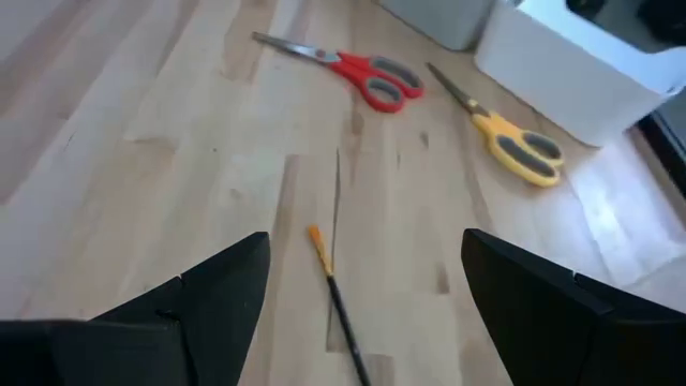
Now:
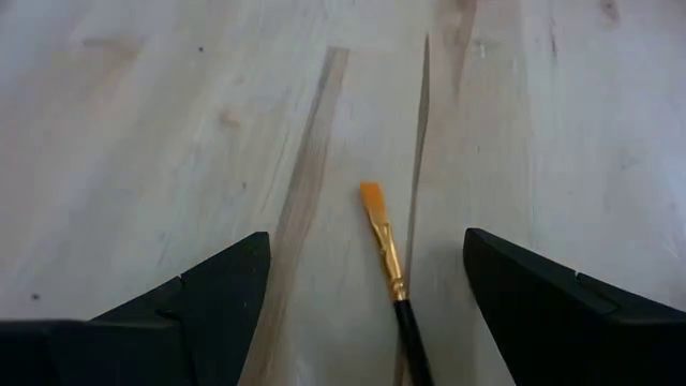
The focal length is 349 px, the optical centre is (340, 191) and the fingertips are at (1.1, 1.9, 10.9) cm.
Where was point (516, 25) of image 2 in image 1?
[381, 144]
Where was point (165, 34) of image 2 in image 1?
[191, 138]
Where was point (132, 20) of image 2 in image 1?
[168, 127]
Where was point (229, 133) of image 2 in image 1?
[235, 202]
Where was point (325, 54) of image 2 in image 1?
[285, 158]
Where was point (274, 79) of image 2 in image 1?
[259, 171]
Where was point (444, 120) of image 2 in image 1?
[347, 195]
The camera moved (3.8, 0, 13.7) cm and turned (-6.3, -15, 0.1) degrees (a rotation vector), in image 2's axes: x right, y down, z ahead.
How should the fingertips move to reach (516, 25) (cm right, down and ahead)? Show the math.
Match in image 1: (381, 144)
Lens distortion: small
Without the rotation = (381, 144) rotated by (6.3, 15, -0.1) degrees = (481, 99)
Disparity in y = 99 - 25 = 74 px
Pixels from centre = 99 - 191 = -92 px
Depth = (focal length * move down - pixels from centre * move ahead) / disparity = (349 * 0 - (-92) * 13.7) / 74 = (0 - (-1260.4)) / 74 = 1260.4 / 74 = 17.0 cm
Right of the camera ~ 8.7 cm
Down from the camera ~ -8.2 cm
From the fingertips = (right, down, depth) - fingertips = (8.7, -8.2, 17.0) - (1.1, 1.9, 10.9) = (7.6, -10.1, 6.1) cm
Would the fingertips close on that exact spot? no
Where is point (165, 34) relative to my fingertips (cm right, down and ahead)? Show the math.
Match in image 1: (191, 138)
Lens distortion: small
Without the rotation = (191, 138) rotated by (6.3, 15, -0.1) degrees = (288, 103)
Disparity in x = 288 - 165 = 123 px
Pixels from centre = 288 - 340 = -52 px
Depth = (focal length * move right - pixels from centre * move ahead) / disparity = (349 * 3.8 - (-52) * 13.7) / 123 = (1326.2 - (-712.4)) / 123 = 2038.6 / 123 = 16.6 cm
Right of the camera = (x - centre x) * depth / focal length = (165 - 340) * 16.6 / 349 = -8.3 cm
Down from the camera = (y - centre y) * depth / focal length = (34 - 191) * 16.6 / 349 = -7.5 cm
From the fingertips = (right, down, depth) - fingertips = (-8.3, -7.5, 16.6) - (1.1, 1.9, 10.9) = (-9.4, -9.4, 5.7) cm
Would the fingertips close on that exact spot? no
